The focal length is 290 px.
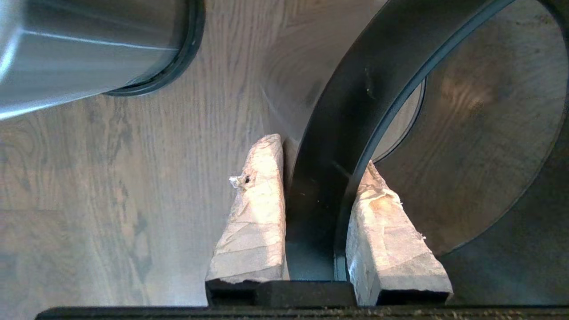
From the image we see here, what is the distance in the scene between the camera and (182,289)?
0.570 metres

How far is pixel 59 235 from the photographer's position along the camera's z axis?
0.492 m

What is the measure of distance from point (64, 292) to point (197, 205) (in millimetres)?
303

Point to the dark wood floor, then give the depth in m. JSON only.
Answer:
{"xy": [111, 200], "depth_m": 0.486}

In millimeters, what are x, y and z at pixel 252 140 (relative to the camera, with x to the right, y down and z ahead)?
(-58, -36, 490)

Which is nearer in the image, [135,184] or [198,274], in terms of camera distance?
[135,184]

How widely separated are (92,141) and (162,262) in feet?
0.821

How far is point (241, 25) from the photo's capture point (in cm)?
42.4

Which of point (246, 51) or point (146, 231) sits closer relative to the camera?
point (246, 51)

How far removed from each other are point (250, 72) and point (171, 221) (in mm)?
298

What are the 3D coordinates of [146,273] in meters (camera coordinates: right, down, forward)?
(-0.267, 0.213, 0.543)

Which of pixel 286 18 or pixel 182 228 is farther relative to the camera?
pixel 182 228

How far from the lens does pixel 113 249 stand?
515 millimetres

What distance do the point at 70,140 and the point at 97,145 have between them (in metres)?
0.038

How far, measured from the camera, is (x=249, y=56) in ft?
1.455

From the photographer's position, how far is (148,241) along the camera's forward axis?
0.523m

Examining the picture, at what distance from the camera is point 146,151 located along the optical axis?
0.469 metres

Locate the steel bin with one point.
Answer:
[89, 48]

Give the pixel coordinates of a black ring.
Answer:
(355,111)

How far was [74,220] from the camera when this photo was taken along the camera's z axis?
0.487m
